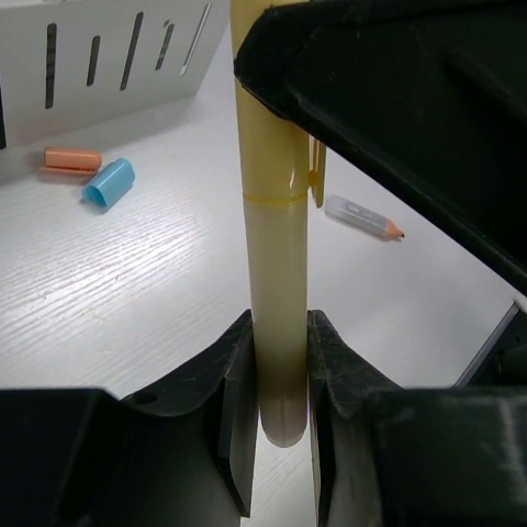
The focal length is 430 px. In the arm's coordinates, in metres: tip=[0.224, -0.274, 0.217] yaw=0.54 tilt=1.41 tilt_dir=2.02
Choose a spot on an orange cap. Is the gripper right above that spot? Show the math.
Orange cap: pixel (59, 159)
Going straight down, the gripper lands at: (283, 316)
Offset right in the picture ≈ -0.107 m
Offset up in the picture ≈ 0.173 m
Picture right, in the arm's axes = (cos(yaw), sin(yaw)) = (cos(0.54), sin(0.54)) = (0.858, 0.514)
Picture up, in the arm's axes = (-sin(yaw), cos(yaw)) = (-0.514, 0.858)
Move = offset right × picture right + offset up × picture up = -0.107 × (0.858, 0.514) + 0.173 × (-0.514, 0.858) = (-0.181, 0.093) m
Goal = tip + move = (0.224, -0.274) + (-0.181, 0.093) = (0.043, -0.181) m
Length of the move = √((-0.181)² + 0.093²) = 0.203 m
Lined up (within 0.02 m)? 0.203 ≥ 0.02, so no
